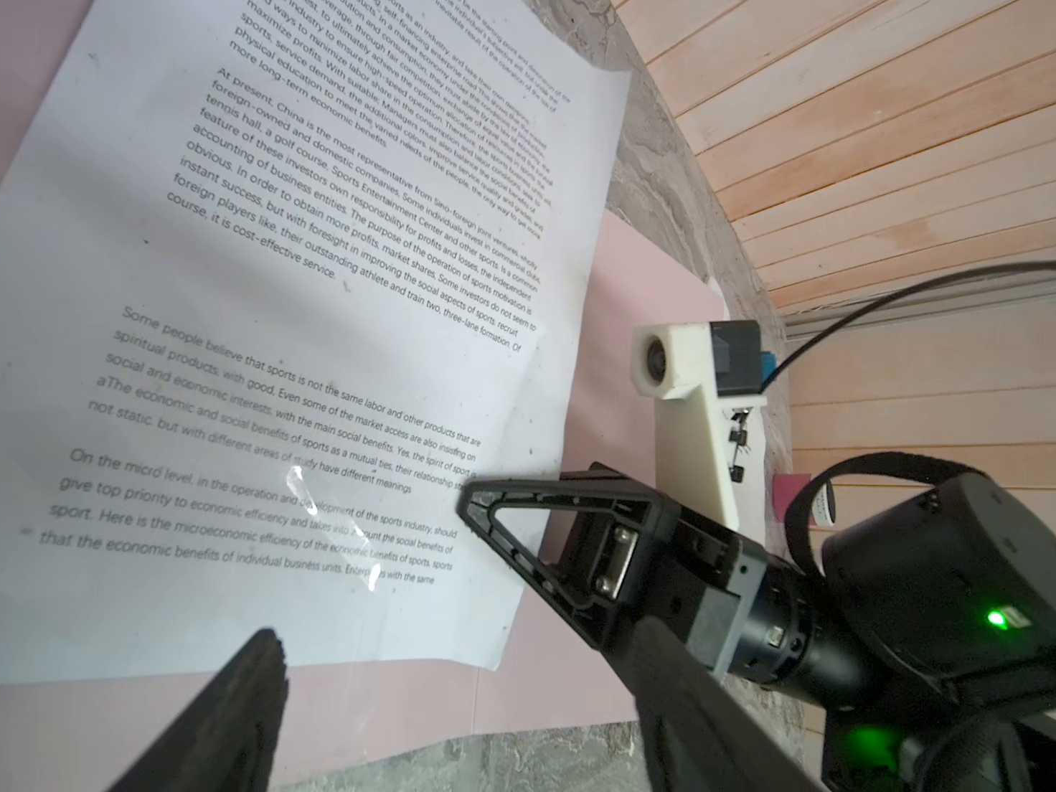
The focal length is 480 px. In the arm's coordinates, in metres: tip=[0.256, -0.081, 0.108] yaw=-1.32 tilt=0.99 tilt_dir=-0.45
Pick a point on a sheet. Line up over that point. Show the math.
Sheet: at (253, 327)
Where the gripper would land: (251, 590)
Gap right in the image ≈ -0.008 m
Gap up in the image ≈ 0.083 m
Image right, in the arm's axes = (cos(yaw), sin(yaw)) = (cos(-1.32), sin(-1.32)) = (0.248, -0.969)
Image up, in the arm's axes = (-sin(yaw), cos(yaw)) = (0.969, 0.248)
Move = gap right · image right + gap up · image up = -0.008 · (0.248, -0.969) + 0.083 · (0.969, 0.248) = (0.078, 0.028) m
New position = tip + move = (0.256, -0.081) + (0.078, 0.028) = (0.334, -0.053) m
Length of the move = √(0.078² + 0.028²) = 0.083 m
Lined up already (within 0.02 m)? 0.083 ≥ 0.02, so no
